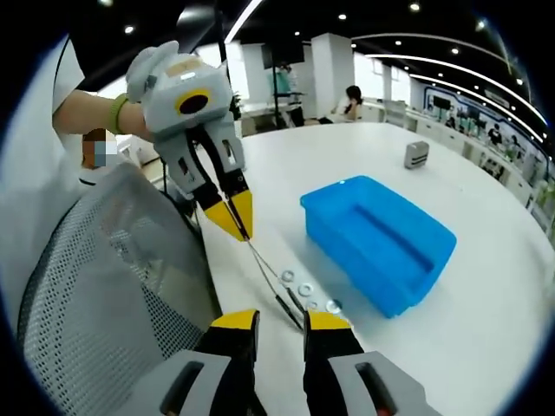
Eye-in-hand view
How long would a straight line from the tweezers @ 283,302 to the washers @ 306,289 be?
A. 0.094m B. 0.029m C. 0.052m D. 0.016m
B
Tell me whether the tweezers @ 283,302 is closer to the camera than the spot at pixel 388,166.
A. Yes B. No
A
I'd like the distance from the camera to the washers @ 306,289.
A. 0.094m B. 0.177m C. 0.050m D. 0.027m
B
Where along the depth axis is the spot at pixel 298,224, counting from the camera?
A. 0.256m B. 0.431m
A
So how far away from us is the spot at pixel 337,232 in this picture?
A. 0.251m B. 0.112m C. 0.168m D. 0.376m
C
